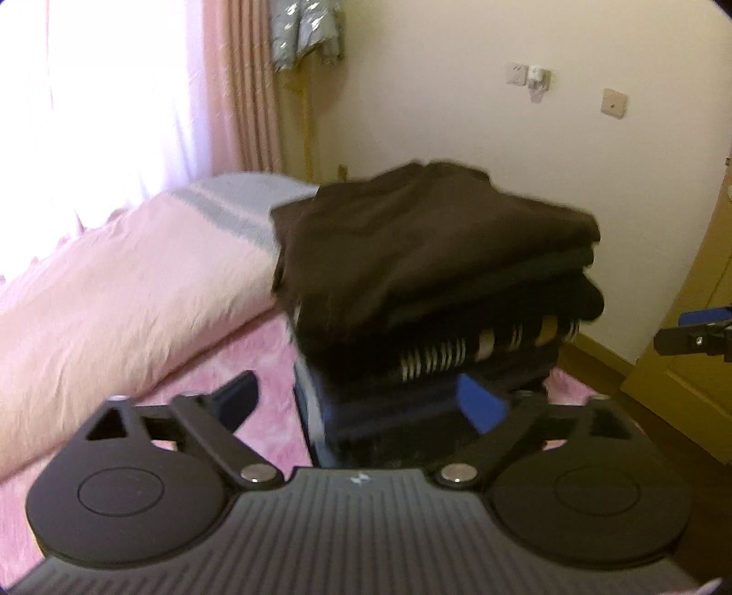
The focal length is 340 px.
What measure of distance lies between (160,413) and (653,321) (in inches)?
61.31

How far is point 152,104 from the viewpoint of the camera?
1288mm

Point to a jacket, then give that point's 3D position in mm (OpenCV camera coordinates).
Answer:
(307, 33), at (-281, -1287, 1265)

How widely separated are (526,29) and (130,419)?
151.1 centimetres

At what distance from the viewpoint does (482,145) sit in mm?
1325

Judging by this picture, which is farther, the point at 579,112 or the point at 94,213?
the point at 94,213

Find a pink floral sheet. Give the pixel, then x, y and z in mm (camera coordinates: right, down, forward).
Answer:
[228,365], at (-252, 120, 592)

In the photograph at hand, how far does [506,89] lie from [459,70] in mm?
238

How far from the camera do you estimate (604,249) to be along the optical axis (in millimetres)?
1113

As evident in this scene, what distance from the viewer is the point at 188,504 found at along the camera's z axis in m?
0.048

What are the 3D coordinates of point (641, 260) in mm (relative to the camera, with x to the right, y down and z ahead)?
(1056, -155, 996)

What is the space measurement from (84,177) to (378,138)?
5.202 feet

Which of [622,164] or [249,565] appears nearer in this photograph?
[249,565]

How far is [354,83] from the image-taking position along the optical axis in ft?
5.290

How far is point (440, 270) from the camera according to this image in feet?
0.815

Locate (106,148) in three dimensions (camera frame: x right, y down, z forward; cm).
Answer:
(-133.0, -78.0, 125.9)

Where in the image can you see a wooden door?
(697, 389)

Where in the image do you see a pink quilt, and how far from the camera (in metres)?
(113, 282), 0.643 metres

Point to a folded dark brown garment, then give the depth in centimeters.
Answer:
[412,248], 26.9 centimeters

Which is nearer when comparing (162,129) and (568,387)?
(568,387)

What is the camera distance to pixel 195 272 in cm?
67.0

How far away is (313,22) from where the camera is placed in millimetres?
1226
